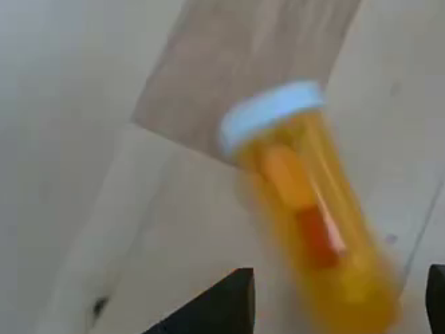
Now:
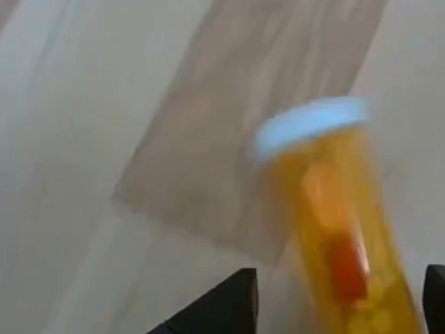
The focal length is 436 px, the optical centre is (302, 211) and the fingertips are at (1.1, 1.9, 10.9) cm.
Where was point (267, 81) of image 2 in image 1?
[273, 9]
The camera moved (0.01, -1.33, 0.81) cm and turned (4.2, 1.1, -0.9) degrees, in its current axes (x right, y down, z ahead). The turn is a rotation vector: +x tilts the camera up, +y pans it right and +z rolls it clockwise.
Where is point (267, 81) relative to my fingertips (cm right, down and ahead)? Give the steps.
Same point in image 1: (273, 9)
Lens distortion: small
Corrected for the turn = (273, 9) rotated by (-4.2, -1.1, 0.9) degrees = (268, 46)
Disparity in y = 46 - 81 = -35 px
Pixels from centre = 46 - 211 = -165 px
Depth = (focal length * move down - pixels from centre * move ahead) / disparity = (436 * (-1.33) - (-165) * 0.81) / (-35) = (-579.88 - (-133.65)) / (-35) = -446.23 / (-35) = 12.7 cm
Right of the camera = (x - centre x) * depth / focal length = (267 - 302) * 12.7 / 436 = -1.0 cm
Down from the camera = (y - centre y) * depth / focal length = (81 - 211) * 12.7 / 436 = -3.8 cm
From the fingertips = (right, down, depth) - fingertips = (-1.0, -3.8, 12.7) - (1.1, 1.9, 10.9) = (-2.1, -5.7, 1.8) cm
Would closing now pinch that exact spot? no
